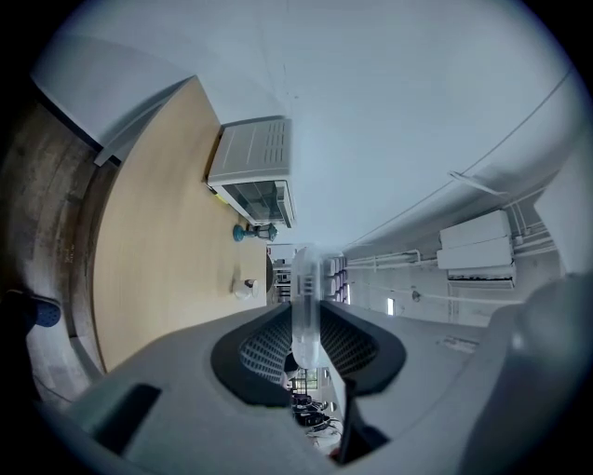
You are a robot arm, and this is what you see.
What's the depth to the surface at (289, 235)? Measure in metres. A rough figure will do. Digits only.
2.20
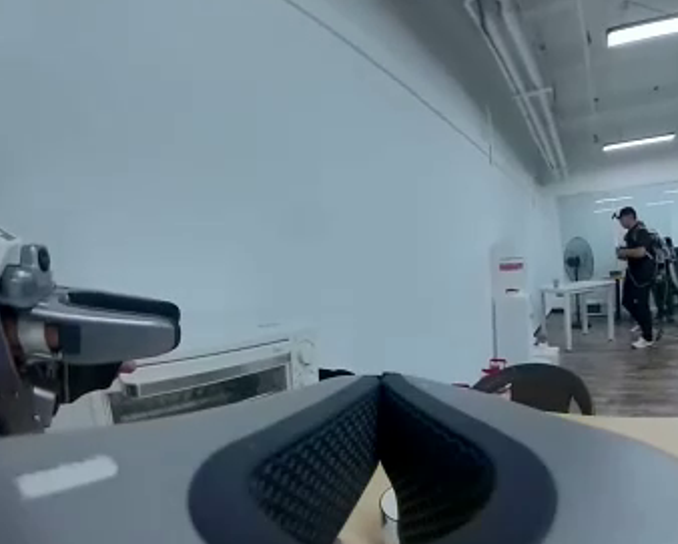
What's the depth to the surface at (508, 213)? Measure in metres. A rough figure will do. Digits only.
2.86
